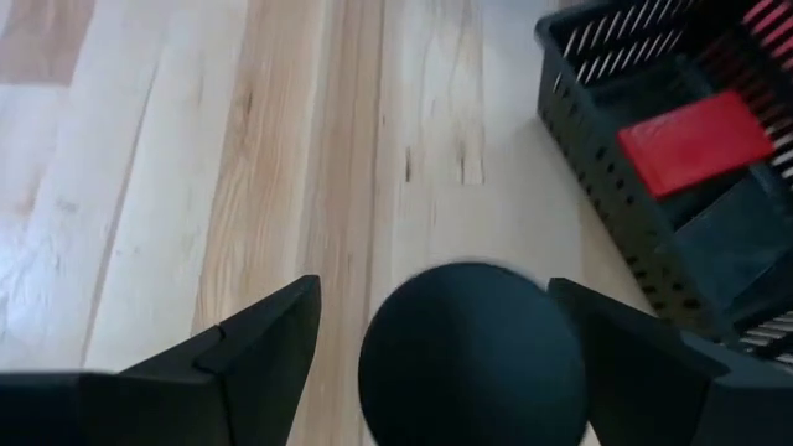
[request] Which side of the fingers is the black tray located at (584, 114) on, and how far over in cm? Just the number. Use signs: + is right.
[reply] 6.1
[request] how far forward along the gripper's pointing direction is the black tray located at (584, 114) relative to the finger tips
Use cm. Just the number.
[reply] 6.2
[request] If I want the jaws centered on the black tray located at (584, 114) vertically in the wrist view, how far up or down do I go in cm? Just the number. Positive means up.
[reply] 4.1
